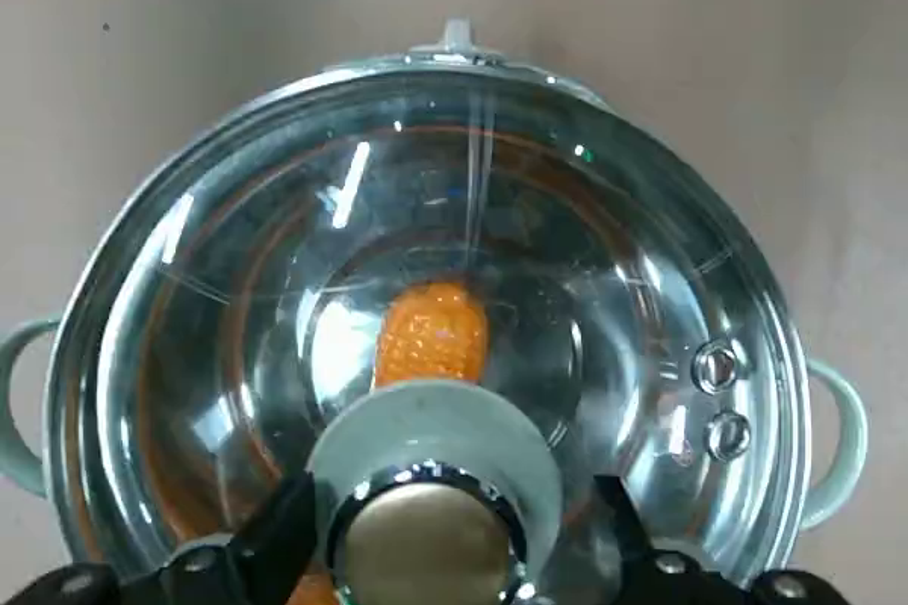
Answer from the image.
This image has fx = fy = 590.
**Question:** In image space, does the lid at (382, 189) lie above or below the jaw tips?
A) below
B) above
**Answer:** B

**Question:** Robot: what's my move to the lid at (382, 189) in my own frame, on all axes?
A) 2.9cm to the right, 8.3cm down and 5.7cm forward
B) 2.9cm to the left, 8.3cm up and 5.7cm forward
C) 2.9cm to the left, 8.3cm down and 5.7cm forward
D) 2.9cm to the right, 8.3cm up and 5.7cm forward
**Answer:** B

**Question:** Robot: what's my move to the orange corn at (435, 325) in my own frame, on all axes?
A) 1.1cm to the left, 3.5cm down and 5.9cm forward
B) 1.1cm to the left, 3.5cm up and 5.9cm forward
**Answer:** B

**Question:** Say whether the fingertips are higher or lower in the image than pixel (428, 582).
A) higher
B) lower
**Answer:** A

